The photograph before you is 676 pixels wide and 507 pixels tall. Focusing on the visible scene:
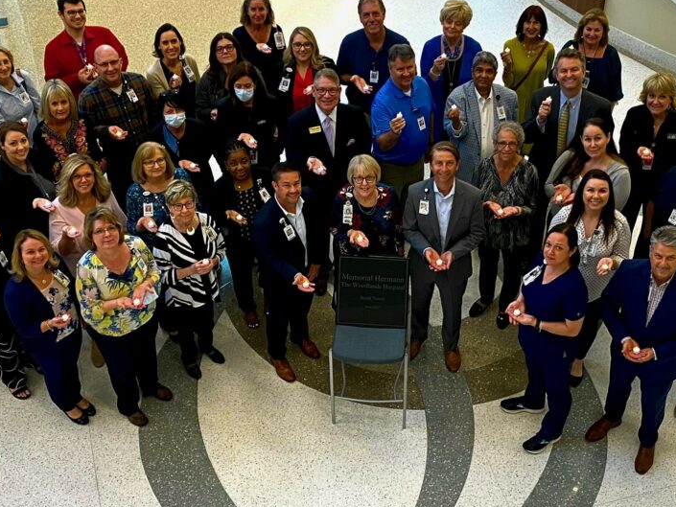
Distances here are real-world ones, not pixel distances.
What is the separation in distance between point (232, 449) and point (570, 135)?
3.06 meters

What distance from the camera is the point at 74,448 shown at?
5258mm

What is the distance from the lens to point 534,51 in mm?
6363

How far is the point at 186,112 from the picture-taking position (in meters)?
6.33

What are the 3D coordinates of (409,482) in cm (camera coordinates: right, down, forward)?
(42, 135, 497)

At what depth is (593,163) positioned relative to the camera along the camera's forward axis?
5220 millimetres

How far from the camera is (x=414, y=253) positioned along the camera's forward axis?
17.7 ft

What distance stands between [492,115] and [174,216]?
2337 millimetres

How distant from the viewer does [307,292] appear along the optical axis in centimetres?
542

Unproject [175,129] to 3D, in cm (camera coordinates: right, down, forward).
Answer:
(-110, -84, 579)

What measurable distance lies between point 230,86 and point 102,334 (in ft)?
6.60

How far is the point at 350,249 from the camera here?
17.3 feet

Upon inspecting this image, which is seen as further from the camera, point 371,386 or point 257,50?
point 257,50

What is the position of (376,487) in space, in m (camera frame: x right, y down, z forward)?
(0.23, 1.38, 4.96)

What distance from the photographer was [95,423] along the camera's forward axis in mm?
5408

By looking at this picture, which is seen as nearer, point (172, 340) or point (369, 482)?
point (369, 482)

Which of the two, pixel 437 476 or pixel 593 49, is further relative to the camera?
pixel 593 49

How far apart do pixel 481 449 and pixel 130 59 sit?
246 inches

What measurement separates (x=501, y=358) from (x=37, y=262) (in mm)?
3052

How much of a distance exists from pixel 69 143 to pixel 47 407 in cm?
179

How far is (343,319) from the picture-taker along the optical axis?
206 inches
